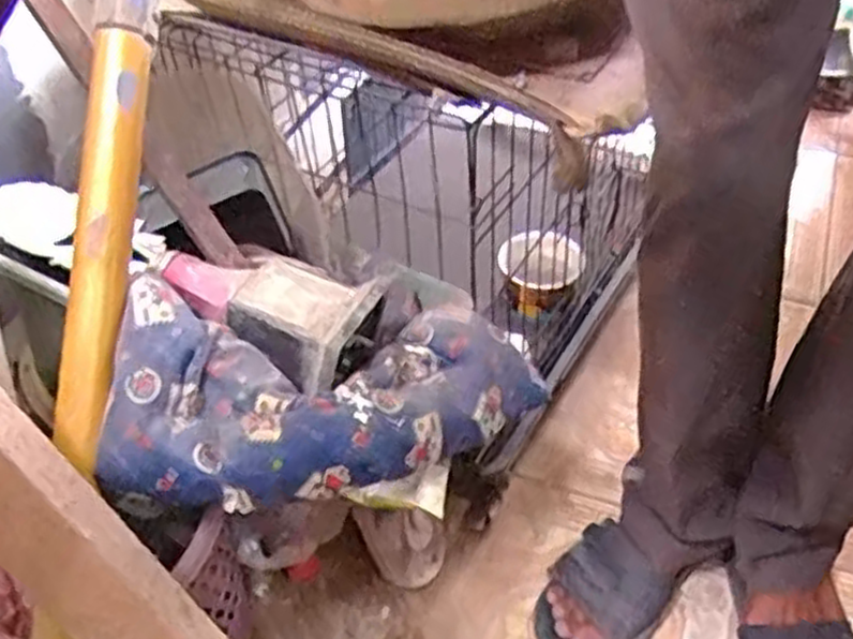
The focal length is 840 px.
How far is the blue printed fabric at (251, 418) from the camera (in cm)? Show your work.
Endpoints: (118, 340), (548, 398)
Real size ≈ 30.6 cm
Apparent size = √((548 - 118)² + (398 - 340)²) = 434 px
Depth = focal length · real size / apparent size = 840 · 30.6 / 434 = 59.2 cm
